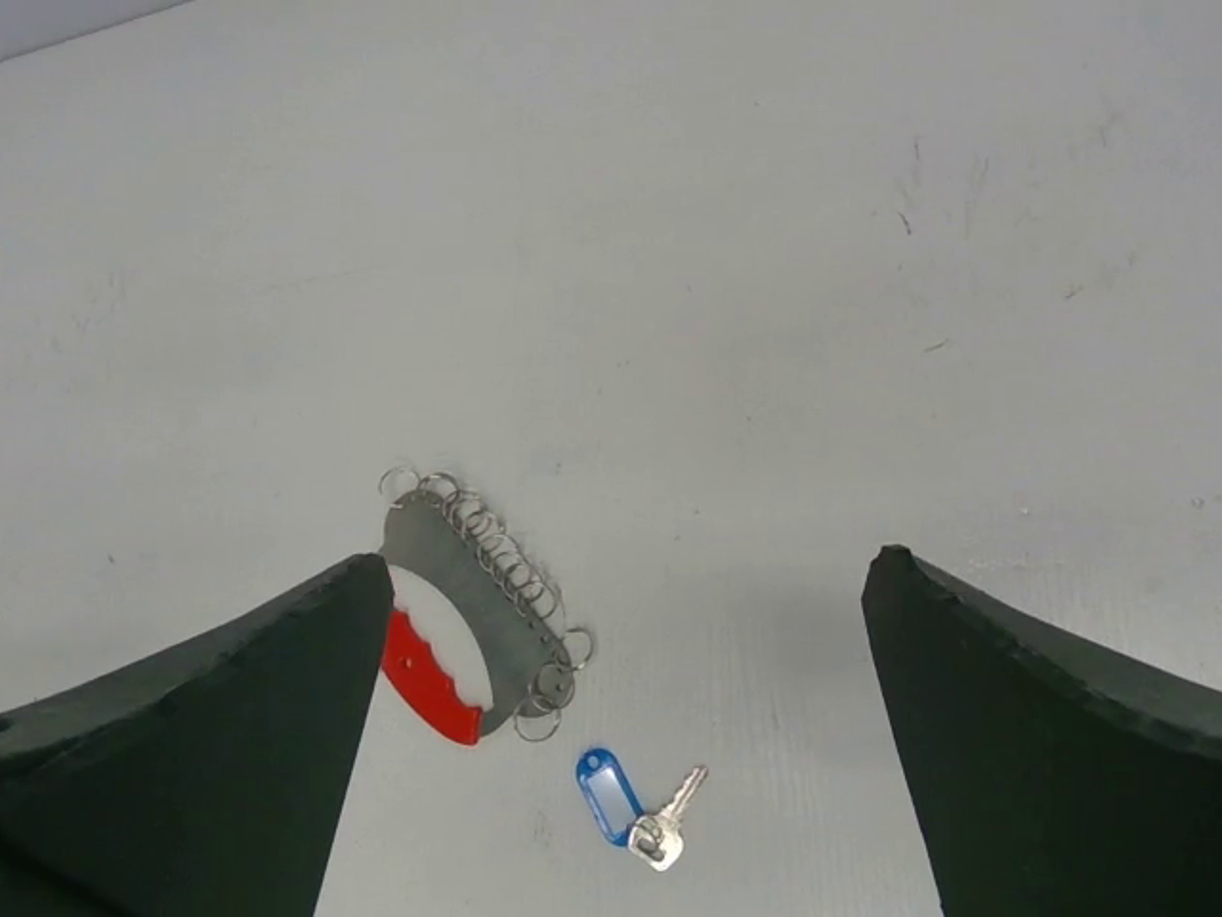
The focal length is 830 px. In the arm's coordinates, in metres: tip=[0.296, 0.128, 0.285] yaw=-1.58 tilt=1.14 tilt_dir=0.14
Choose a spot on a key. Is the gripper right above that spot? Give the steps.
Key: pixel (655, 845)
Where the gripper would land: (804, 626)
Error right in the picture ~ -0.076 m
Error up in the picture ~ -0.103 m
Picture right, in the arm's axes = (cos(yaw), sin(yaw)) = (cos(-1.58), sin(-1.58)) = (-0.009, -1.000)
Picture up, in the arm's axes = (-sin(yaw), cos(yaw)) = (1.000, -0.009)
Move = error right * picture right + error up * picture up = -0.076 * (-0.009, -1.000) + (-0.103) * (1.000, -0.009) = (-0.102, 0.077) m
Goal = tip + move = (0.296, 0.128) + (-0.102, 0.077) = (0.194, 0.205) m
Distance to move = sqrt((-0.102)**2 + 0.077**2) = 0.128 m
Lined up (within 0.02 m)? 0.128 >= 0.02, so no
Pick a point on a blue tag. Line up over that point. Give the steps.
Blue tag: pixel (604, 784)
Where the gripper would land: (804, 626)
Error right in the picture ~ -0.102 m
Error up in the picture ~ -0.075 m
Picture right, in the arm's axes = (cos(yaw), sin(yaw)) = (cos(-1.58), sin(-1.58)) = (-0.009, -1.000)
Picture up, in the arm's axes = (-sin(yaw), cos(yaw)) = (1.000, -0.009)
Move = error right * picture right + error up * picture up = -0.102 * (-0.009, -1.000) + (-0.075) * (1.000, -0.009) = (-0.074, 0.103) m
Goal = tip + move = (0.296, 0.128) + (-0.074, 0.103) = (0.222, 0.231) m
Distance to move = sqrt((-0.074)**2 + 0.103**2) = 0.127 m
Lined up before moving (within 0.02 m)? 0.127 >= 0.02, so no
